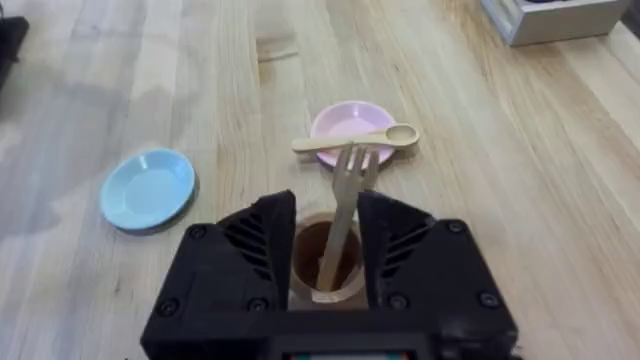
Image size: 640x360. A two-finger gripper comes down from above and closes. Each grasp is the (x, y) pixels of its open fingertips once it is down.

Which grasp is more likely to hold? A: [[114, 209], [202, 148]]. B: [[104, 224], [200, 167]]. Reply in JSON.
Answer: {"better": "B", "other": "finger_hits_object"}

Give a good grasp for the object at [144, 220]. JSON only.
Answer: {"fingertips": [[106, 227], [195, 161]]}

